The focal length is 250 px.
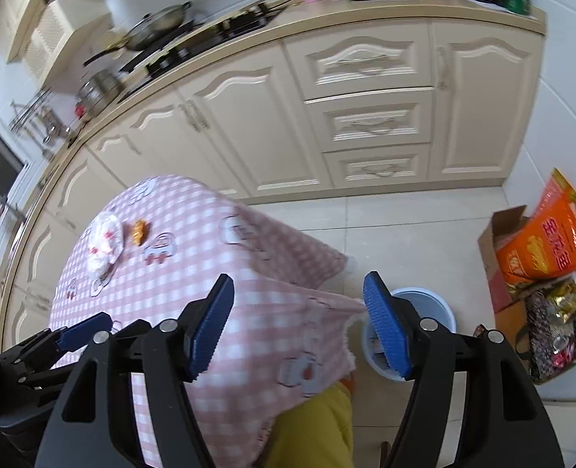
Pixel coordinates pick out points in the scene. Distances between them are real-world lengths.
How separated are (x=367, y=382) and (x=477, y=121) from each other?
3.149 ft

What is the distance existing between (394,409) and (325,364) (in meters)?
0.63

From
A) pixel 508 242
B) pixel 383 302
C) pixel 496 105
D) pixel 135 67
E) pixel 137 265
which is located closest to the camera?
pixel 383 302

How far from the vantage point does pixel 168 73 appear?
62.6 centimetres

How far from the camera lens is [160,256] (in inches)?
11.40

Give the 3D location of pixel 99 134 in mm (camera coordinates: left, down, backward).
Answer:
(956, -466, -894)

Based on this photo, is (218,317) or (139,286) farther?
(139,286)

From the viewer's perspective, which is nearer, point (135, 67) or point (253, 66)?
point (253, 66)

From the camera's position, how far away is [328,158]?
0.89 meters

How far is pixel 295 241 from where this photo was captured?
1.288ft

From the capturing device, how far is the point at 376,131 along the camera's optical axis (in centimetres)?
73.5

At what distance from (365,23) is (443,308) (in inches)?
29.66

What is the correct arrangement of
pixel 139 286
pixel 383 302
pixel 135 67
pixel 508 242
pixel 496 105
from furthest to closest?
1. pixel 135 67
2. pixel 508 242
3. pixel 496 105
4. pixel 139 286
5. pixel 383 302

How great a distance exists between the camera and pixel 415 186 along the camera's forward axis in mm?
942

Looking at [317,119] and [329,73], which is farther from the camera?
[317,119]

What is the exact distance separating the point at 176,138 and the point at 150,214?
2.292 feet

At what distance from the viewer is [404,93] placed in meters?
0.58

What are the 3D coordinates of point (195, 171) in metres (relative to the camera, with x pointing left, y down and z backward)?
(0.433, -0.286, -1.073)

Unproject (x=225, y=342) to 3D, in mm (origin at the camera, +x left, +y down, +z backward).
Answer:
(56, 98, -202)

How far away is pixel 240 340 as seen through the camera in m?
0.20

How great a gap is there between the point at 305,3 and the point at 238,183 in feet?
2.83

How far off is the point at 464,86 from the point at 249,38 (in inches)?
25.16

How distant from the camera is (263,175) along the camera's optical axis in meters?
1.04
